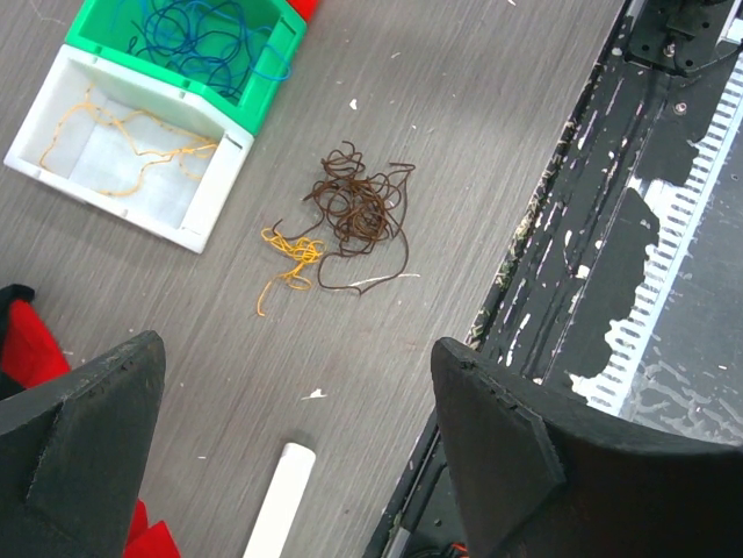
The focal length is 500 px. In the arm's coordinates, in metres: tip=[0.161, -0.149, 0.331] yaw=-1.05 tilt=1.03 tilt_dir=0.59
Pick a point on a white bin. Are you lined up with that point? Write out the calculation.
White bin: pixel (93, 163)
Where the gripper would land if lowered vertically: (340, 355)
Error right in the picture ≈ -0.247 m
Error up in the picture ≈ 0.194 m
Picture right, in the arm's axes = (cos(yaw), sin(yaw)) = (cos(-1.05), sin(-1.05)) = (0.498, -0.867)
Picture up, in the arm's axes = (-sin(yaw), cos(yaw)) = (0.867, 0.498)
Move = error right * picture right + error up * picture up = -0.247 * (0.498, -0.867) + 0.194 * (0.867, 0.498) = (0.045, 0.311) m
Target = tip + move = (0.161, -0.149) + (0.045, 0.311) = (0.206, 0.162) m
Distance to move = sqrt(0.045^2 + 0.311^2) = 0.314 m
Lined up (within 0.02 m)? 0.314 >= 0.02, so no
